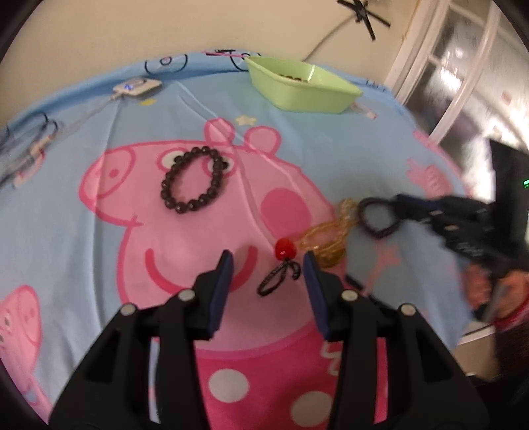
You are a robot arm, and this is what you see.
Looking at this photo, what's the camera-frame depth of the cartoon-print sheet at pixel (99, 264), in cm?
About 10.2 cm.
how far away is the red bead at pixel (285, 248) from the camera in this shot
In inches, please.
About 5.1 in.
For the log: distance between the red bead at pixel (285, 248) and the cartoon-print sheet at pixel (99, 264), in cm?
About 13.1 cm.
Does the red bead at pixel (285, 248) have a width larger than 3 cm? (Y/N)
N.
